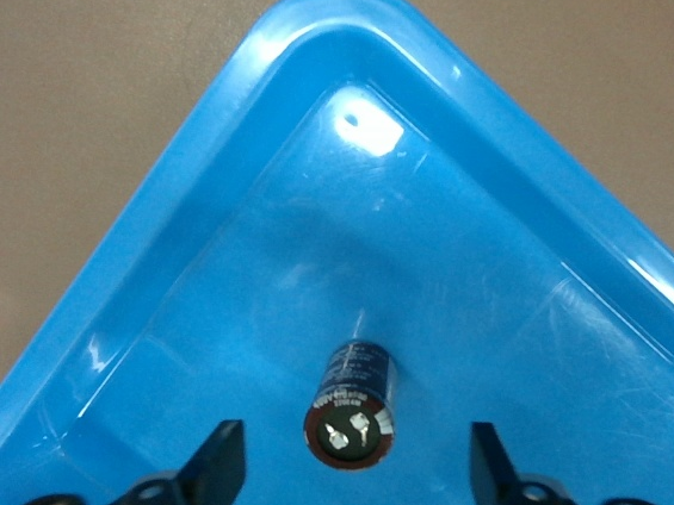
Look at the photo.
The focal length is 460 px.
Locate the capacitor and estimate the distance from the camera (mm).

[354, 400], 151 mm

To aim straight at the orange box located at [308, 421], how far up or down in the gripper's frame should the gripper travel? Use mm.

No orange box in view, so I can't say.

